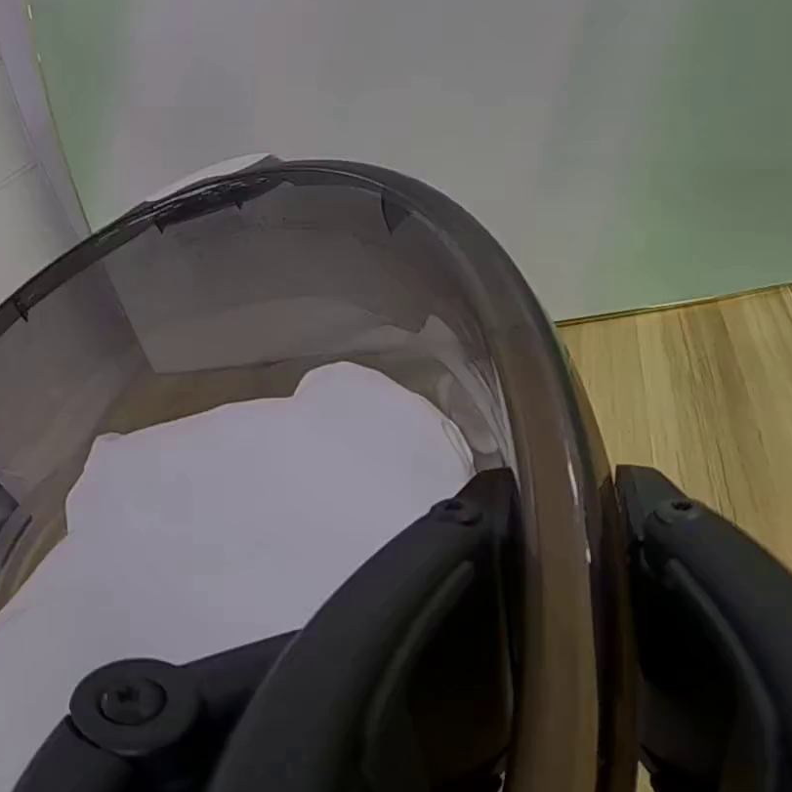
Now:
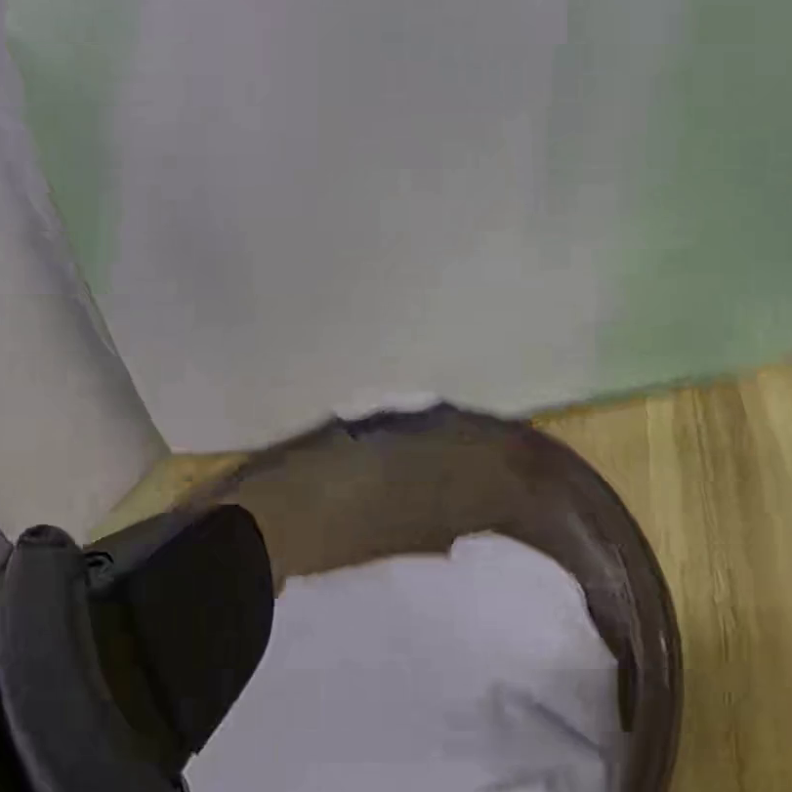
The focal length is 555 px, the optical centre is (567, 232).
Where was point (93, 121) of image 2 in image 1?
[104, 23]
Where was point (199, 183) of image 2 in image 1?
[216, 88]
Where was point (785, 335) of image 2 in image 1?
[764, 268]
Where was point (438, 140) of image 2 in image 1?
[468, 61]
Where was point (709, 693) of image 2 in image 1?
hidden
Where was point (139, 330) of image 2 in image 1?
hidden
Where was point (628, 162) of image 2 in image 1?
[641, 97]
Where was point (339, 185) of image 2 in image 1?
[364, 97]
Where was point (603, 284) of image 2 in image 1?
[606, 207]
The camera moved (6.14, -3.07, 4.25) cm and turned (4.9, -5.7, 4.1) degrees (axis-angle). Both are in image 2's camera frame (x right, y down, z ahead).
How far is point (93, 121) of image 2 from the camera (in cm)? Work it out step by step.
Match in image 1: (104, 23)
Lens distortion: too large to triangulate
Depth by eye ≈ 49.8 cm
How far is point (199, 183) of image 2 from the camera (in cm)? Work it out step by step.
Match in image 1: (216, 88)
Lens distortion: too large to triangulate
Depth by eye ≈ 51.0 cm
